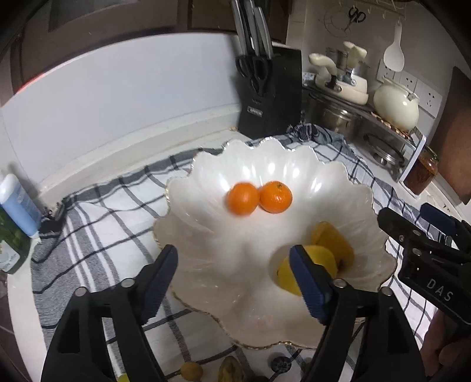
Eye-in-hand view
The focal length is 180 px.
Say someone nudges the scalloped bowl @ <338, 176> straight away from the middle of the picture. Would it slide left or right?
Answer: right
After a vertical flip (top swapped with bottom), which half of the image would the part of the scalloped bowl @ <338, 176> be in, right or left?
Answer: right
